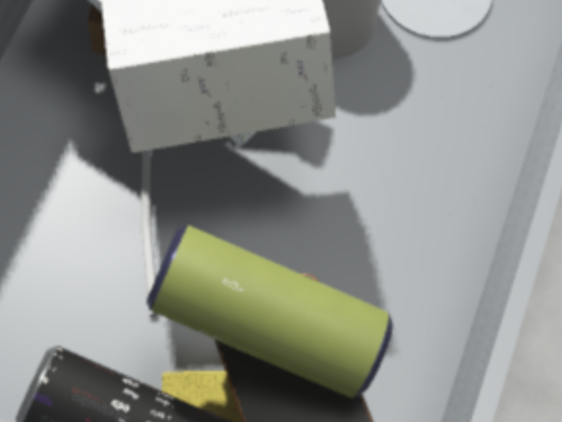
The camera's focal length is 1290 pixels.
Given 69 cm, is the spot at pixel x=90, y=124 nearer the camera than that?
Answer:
no
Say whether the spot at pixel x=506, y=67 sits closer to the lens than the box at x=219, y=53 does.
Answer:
no
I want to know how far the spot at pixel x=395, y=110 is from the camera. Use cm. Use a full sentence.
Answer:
From the lens, the spot at pixel x=395, y=110 is about 93.6 cm away.
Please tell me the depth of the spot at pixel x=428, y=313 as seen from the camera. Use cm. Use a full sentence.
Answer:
From the lens, the spot at pixel x=428, y=313 is about 86.8 cm away.
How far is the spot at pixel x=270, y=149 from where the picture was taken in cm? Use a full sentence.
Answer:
The depth at the spot at pixel x=270, y=149 is 91.7 cm.
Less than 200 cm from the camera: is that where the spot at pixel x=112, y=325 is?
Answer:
yes
